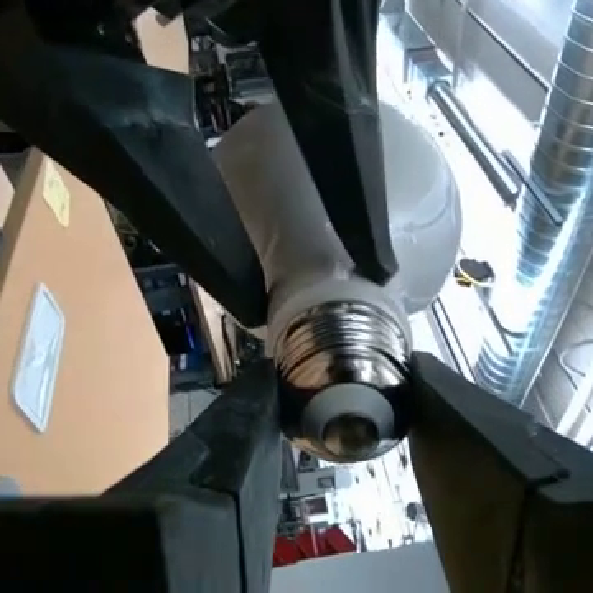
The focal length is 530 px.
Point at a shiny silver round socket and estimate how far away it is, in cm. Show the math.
Location: (343, 351)
Opposite edges: (335, 304), (355, 461)
Span in pixels = √((355 − 335)² + (461 − 304)²) = 158 px
Physical span ≈ 3.0 cm
Depth = focal length × physical span / span in pixels = 530 × 3.0 / 158 = 10.1 cm
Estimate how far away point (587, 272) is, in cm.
334.2
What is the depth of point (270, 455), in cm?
8.5
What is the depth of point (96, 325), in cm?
85.7
